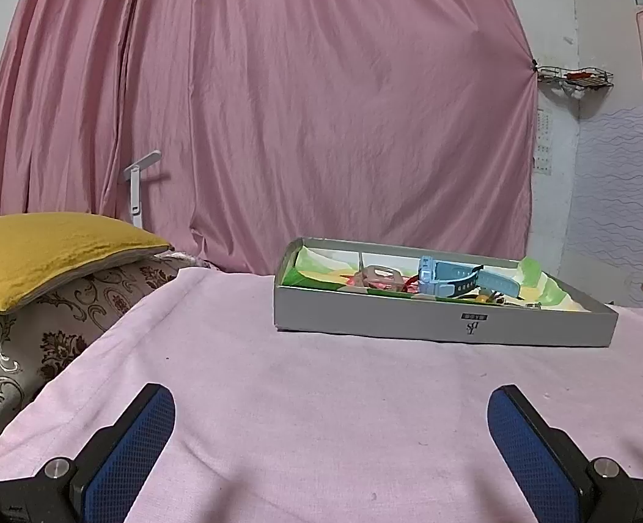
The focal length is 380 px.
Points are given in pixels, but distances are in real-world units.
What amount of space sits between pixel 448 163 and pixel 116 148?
1257mm

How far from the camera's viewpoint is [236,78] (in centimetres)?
126.5

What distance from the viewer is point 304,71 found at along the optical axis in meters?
1.257

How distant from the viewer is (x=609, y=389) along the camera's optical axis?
8.78 inches

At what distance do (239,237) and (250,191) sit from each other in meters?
0.181

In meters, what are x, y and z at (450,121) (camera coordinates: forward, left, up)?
(1.249, -0.466, 0.515)

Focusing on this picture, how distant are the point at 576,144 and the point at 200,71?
154.0 centimetres

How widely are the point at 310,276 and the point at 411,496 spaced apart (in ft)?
1.056

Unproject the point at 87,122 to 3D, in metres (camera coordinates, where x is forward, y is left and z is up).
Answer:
(1.266, 0.970, 0.589)

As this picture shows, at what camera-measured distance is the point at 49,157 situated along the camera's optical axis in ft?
4.364

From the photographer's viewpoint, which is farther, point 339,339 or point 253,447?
point 339,339

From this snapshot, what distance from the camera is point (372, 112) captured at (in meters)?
1.275

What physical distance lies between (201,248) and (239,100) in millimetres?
578

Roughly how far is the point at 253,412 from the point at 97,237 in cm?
62.3

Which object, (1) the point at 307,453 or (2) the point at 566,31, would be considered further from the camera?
(2) the point at 566,31

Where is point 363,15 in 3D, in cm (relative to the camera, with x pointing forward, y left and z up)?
(117.8, -14.8, 91.7)

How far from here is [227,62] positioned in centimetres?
124.9

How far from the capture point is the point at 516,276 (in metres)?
0.511

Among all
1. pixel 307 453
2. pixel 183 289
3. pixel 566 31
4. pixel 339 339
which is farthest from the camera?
pixel 566 31

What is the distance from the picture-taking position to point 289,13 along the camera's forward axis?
1.201 meters

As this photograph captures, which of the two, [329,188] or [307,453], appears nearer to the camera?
[307,453]

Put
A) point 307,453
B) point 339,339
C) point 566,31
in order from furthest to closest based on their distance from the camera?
point 566,31 > point 339,339 > point 307,453

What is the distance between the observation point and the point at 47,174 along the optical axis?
4.423 feet
